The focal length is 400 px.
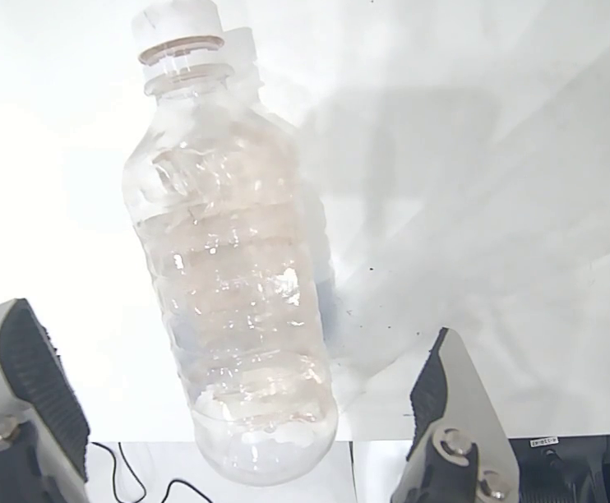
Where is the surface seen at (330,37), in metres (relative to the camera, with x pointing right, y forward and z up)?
(0.009, 0.167, 0.082)

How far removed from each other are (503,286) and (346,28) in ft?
0.422

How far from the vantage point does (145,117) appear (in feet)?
0.578

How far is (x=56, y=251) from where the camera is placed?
19.5 centimetres

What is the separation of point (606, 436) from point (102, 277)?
76.2cm

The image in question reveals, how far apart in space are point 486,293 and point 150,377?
0.595 feet

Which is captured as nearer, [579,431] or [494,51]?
[494,51]

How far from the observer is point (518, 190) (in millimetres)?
181

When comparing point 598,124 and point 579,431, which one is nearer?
point 598,124

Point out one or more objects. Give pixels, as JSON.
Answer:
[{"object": "clear plastic bottle", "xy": [229, 271]}]

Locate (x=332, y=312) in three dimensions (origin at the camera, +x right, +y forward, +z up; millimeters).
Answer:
(14, 200, -31)

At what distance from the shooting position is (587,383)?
20.4 cm

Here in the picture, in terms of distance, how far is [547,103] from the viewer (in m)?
0.171

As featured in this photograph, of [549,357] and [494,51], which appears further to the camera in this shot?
[549,357]

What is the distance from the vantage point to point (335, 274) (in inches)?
7.63

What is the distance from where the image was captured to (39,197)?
18.7 cm

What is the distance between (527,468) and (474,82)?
0.676 m

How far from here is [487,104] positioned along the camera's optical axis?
17.2 cm
